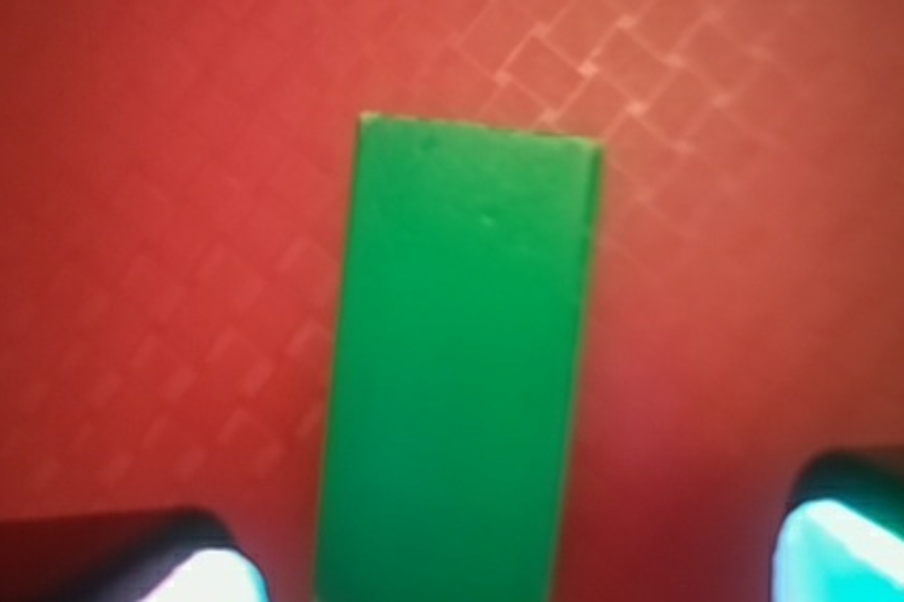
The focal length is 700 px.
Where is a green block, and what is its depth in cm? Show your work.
Position in the image: (457, 380)
Endpoints: (333, 366), (575, 395)
Size in the image = √((575 - 333)² + (395 - 366)²) = 244 px
Physical size ≈ 2.9 cm
Depth = focal length · physical size / size in the image = 700 · 2.9 / 244 = 8.3 cm
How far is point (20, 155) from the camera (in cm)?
9.6
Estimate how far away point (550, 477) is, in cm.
8.4
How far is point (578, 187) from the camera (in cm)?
8.2
